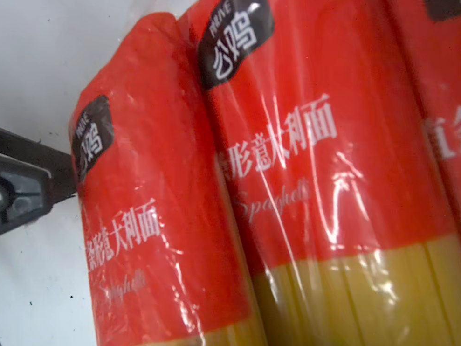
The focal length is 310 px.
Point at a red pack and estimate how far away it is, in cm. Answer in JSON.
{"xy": [162, 250], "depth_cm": 9.7}
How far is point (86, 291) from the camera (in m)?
0.192
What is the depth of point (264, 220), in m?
0.100
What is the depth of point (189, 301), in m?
0.093
